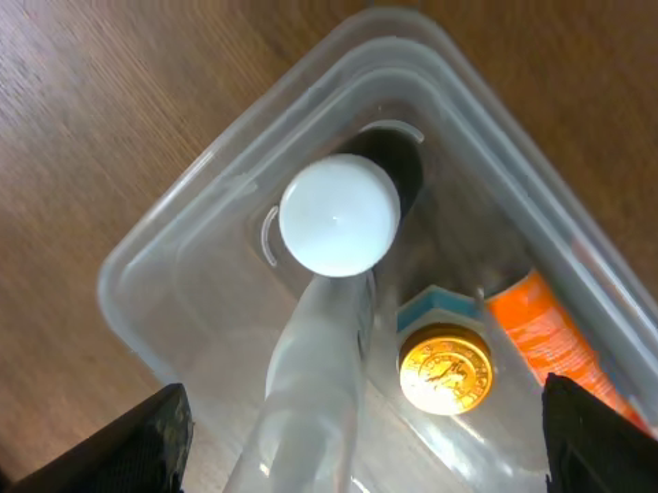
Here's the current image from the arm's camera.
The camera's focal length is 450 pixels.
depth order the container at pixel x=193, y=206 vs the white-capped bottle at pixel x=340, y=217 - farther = the container
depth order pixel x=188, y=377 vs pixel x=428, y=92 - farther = pixel x=188, y=377
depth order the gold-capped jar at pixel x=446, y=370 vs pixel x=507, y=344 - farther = pixel x=507, y=344
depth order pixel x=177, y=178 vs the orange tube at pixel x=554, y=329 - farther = pixel x=177, y=178
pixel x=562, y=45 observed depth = 0.193m
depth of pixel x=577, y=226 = 0.212m
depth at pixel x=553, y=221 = 0.212m
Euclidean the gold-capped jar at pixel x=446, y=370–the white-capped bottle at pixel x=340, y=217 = 0.089m
